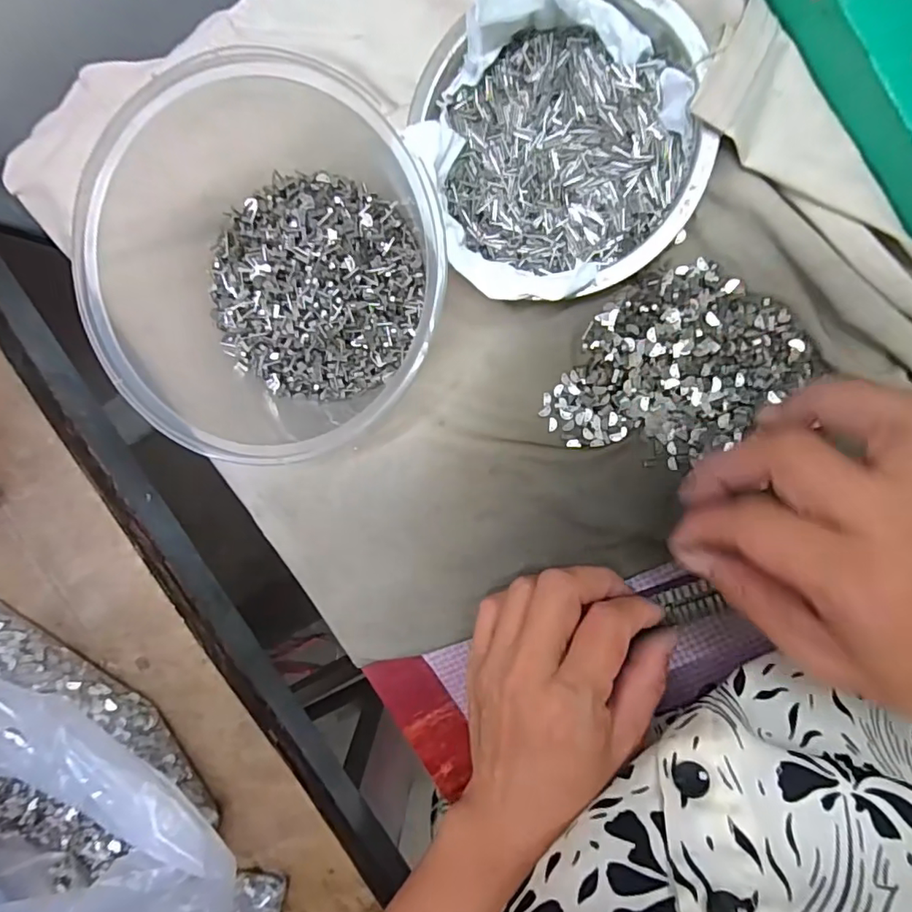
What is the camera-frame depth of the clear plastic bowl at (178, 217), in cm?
22.0
